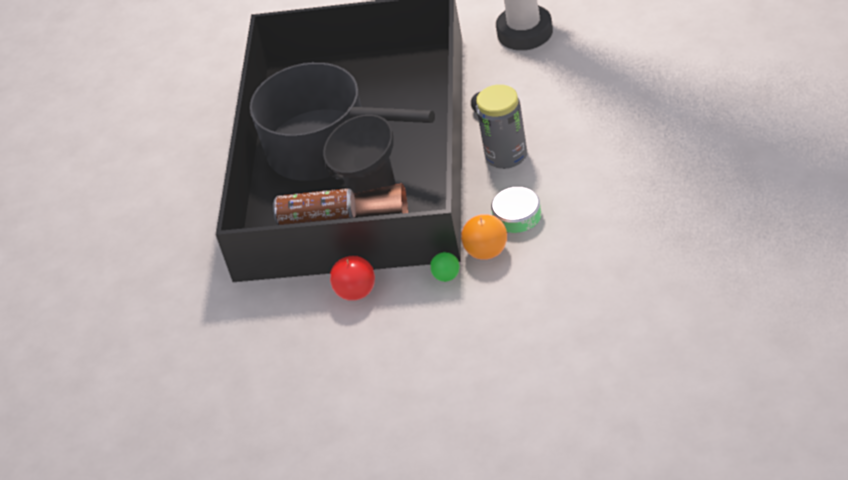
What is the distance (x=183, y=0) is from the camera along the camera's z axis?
328.2 cm

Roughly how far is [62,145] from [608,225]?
109.9cm

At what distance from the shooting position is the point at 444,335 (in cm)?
251.5

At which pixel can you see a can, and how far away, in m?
[517,209], 2.641 m

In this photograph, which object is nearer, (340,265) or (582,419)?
(582,419)

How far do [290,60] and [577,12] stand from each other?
57.7 cm

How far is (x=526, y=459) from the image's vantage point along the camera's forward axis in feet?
7.61

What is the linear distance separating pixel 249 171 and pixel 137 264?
27.1cm

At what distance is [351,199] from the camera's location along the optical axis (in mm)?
2629

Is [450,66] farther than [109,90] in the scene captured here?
No

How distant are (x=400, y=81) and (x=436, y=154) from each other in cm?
23.0

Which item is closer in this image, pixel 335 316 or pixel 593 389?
pixel 593 389

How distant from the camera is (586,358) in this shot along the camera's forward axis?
7.993 ft

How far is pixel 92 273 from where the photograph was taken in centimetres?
274.5

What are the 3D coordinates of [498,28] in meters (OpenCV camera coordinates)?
(0.145, -0.411, 2.994)

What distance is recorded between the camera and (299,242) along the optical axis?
259.9cm

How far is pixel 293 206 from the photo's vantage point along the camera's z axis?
2626mm

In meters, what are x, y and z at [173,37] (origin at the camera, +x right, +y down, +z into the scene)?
(-0.519, -0.420, 3.196)

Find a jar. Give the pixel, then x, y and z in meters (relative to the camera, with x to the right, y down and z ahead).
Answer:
(501, 126), at (0.135, -0.198, 2.686)
